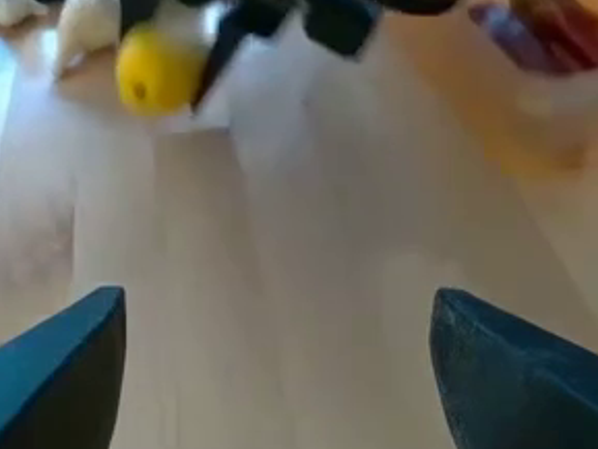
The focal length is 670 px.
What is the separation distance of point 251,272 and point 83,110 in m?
0.171

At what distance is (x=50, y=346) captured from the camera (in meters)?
0.078

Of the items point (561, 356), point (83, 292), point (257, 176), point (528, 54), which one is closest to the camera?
point (561, 356)

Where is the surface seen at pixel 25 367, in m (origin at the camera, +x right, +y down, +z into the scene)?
(-0.031, 0.016, 0.073)

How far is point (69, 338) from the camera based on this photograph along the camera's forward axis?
3.19 inches

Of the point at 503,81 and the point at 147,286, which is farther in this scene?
the point at 503,81

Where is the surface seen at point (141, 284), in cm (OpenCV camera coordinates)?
(-7.7, 2.9, 31.9)

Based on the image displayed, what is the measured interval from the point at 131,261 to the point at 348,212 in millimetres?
114

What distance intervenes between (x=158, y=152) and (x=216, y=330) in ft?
0.428

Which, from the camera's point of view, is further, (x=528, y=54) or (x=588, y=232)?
(x=528, y=54)

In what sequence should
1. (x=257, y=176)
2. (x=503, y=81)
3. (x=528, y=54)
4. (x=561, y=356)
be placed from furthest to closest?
(x=528, y=54) > (x=257, y=176) > (x=503, y=81) > (x=561, y=356)

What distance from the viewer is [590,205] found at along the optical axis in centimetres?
35.9

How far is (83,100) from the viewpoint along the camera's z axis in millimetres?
420

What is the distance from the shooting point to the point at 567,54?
42.0 centimetres

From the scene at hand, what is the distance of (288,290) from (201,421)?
0.248 feet

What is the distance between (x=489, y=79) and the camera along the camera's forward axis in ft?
1.172

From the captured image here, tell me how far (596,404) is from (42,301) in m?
0.285

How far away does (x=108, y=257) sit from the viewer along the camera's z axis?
12.99 inches

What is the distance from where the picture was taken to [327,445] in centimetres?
26.7

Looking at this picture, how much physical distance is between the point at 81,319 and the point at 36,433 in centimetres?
2.4

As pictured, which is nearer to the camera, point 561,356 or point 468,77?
point 561,356

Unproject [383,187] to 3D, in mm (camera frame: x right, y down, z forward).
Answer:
(44, -20, 368)

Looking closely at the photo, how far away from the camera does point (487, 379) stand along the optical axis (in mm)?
90
